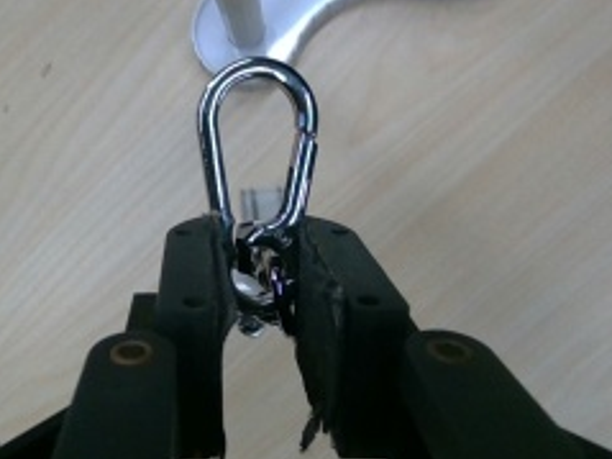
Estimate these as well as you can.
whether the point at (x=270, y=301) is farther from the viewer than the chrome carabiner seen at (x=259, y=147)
no

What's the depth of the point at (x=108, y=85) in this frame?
Roughly 30.3 cm.

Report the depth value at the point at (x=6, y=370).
Around 30.1 cm.

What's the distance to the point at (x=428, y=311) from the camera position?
Estimated at 30.7 cm.

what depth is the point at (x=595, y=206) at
Somewhere near 30.9 cm.

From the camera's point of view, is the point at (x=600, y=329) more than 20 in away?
no

